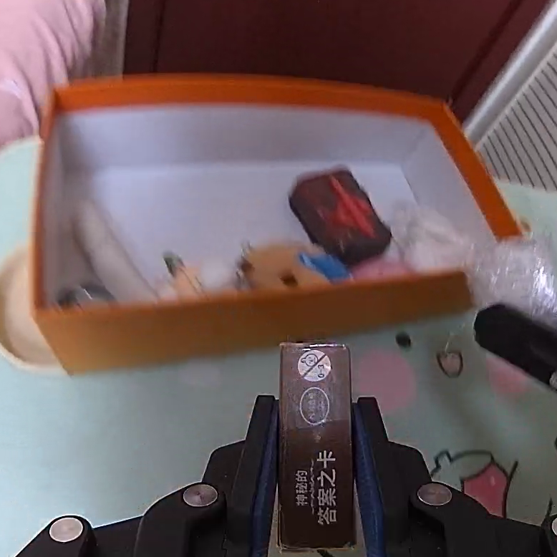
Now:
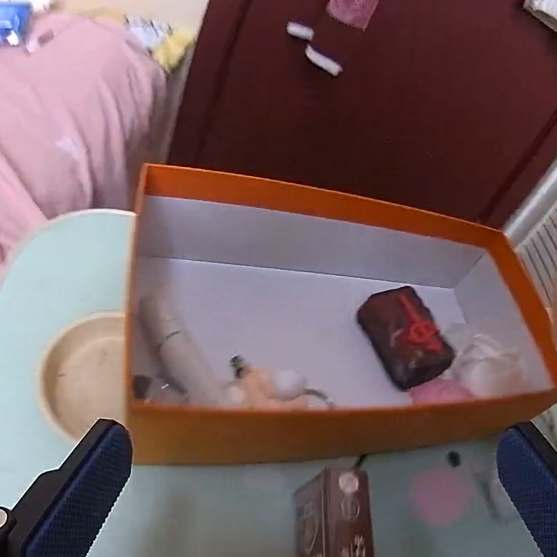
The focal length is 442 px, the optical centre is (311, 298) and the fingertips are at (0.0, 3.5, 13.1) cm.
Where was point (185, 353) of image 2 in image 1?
[114, 259]
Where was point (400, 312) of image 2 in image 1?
[330, 194]
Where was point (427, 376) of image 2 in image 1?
[362, 256]
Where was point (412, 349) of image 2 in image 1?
[340, 231]
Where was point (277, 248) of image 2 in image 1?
[205, 144]
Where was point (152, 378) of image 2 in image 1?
[77, 289]
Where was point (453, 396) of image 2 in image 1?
[395, 275]
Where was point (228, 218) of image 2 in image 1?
[147, 126]
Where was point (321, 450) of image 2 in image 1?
[255, 336]
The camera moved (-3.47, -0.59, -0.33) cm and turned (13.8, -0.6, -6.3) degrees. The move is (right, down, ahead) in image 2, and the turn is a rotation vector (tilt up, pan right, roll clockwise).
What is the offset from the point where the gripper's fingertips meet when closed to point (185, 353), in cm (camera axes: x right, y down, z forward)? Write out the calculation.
In image 1: (114, 259)
Lens distortion: too large to triangulate
Estimated depth ≈ 19.8 cm
Right of the camera ≈ -5.8 cm
Down from the camera ≈ 2.5 cm
From the fingertips = (right, down, depth) − fingertips = (-5.8, 2.5, 19.8) − (0.0, 3.5, 13.1) = (-5.8, -1.0, 6.7) cm
Between the fingers? no
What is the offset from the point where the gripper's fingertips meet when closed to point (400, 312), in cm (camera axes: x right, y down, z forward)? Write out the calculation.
In image 1: (330, 194)
Lens distortion: small
Corrected for the turn = (330, 194) rotated by (-13.8, 0.6, 6.3) degrees = (339, 305)
Parallax in x = 339 − 400 = -61 px
Pixels from centre = 339 − 311 = 28 px
Depth = (focal length × move right − pixels from centre × move ahead) ÷ parallax = (442 × (-3.47) − 28 × (-0.33)) ÷ (-61) = (-1533.74 − (-9.24)) ÷ (-61) = -1524.5 ÷ (-61) = 25.0 cm
Right of the camera = (x − centre x) × depth ÷ focal length = (400 − 311) × 25.0 ÷ 442 = 5.0 cm
Down from the camera = (y − centre y) × depth ÷ focal length = (312 − 298) × 25.0 ÷ 442 = 0.8 cm
From the fingertips = (right, down, depth) − fingertips = (5.0, 0.8, 25.0) − (0.0, 3.5, 13.1) = (5.0, -2.7, 11.9) cm
Between the fingers? no
